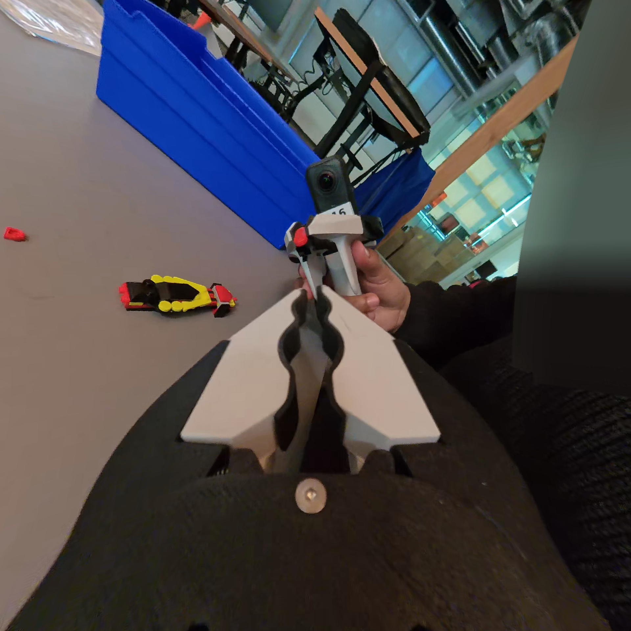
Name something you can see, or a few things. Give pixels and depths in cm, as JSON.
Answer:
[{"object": "lego car", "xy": [177, 296], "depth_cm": 19.5}, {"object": "table", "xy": [85, 171], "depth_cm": 22.7}]

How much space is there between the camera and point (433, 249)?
423.2cm

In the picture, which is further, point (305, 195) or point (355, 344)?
point (305, 195)

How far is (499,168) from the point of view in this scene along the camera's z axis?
15.609ft

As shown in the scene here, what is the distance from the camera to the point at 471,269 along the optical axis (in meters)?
3.557

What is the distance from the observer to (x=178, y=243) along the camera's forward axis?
253 millimetres

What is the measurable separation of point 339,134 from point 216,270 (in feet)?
4.938

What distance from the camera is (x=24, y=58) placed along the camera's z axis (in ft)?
0.845

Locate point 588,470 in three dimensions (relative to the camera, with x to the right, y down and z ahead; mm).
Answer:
(128, 73, 125)

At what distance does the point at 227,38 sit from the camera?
387.4 cm

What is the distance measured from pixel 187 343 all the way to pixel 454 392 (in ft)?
0.598

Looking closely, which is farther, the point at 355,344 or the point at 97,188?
the point at 97,188

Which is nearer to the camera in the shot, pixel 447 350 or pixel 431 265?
pixel 447 350

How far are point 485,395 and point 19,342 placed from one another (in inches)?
11.32

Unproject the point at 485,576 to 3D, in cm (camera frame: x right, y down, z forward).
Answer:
(2.6, 4.0, 4.1)

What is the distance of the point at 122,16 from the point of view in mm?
253

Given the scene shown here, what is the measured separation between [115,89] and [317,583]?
1.457 ft

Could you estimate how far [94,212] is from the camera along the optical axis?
209 millimetres
